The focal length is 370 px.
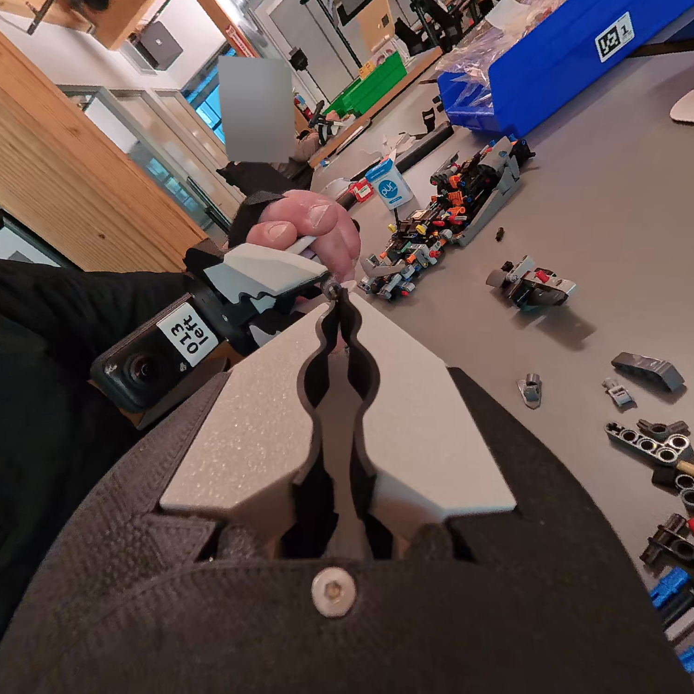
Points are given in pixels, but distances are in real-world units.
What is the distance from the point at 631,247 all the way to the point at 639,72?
0.999 ft

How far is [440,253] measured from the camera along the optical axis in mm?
431

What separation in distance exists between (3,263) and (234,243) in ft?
0.956

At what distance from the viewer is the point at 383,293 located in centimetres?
41.8

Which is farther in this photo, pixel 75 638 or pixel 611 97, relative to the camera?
pixel 611 97

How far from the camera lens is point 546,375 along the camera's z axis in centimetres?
24.3

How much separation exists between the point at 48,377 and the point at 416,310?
0.340 m

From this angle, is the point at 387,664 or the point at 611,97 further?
the point at 611,97

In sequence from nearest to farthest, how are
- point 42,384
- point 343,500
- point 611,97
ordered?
point 343,500, point 42,384, point 611,97

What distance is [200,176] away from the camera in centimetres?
460.0

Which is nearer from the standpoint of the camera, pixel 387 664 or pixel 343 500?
pixel 387 664

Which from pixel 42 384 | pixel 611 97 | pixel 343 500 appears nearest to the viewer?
pixel 343 500

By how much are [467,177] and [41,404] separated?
48.2 centimetres

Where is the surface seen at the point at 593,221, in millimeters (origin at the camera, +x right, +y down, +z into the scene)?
(202, -103, 307)

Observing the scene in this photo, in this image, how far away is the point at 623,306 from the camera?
240mm

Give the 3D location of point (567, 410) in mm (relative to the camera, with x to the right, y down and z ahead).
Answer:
(127, 36, 220)

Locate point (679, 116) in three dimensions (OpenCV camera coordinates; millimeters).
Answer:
(283, -197, 317)

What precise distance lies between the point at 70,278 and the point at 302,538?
365 millimetres

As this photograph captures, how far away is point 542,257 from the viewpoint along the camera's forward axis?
0.319 m

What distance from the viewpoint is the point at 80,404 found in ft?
1.046

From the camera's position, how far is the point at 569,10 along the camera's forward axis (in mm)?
414

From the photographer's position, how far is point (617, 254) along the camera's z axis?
0.269 metres
